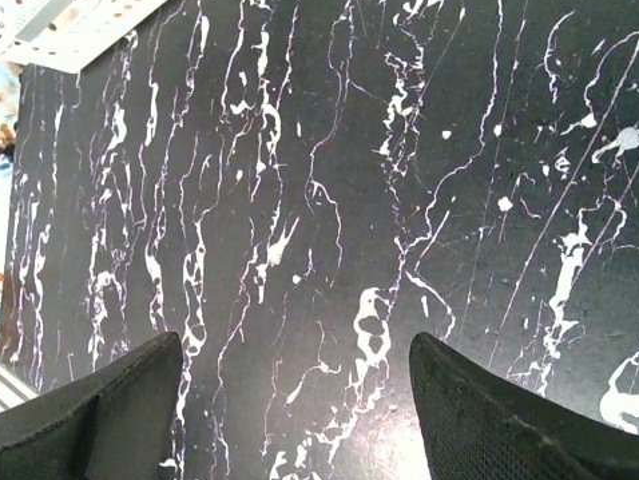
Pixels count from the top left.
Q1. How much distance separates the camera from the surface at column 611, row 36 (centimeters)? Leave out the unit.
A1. 23

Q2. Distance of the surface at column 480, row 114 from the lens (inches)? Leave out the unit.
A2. 10

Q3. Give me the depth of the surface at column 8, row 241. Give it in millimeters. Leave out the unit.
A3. 627

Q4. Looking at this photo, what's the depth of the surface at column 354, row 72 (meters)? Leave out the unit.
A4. 0.31

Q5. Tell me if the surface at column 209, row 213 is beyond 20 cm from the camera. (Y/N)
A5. Y.

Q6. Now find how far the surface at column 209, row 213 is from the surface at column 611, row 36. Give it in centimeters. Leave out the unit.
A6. 27

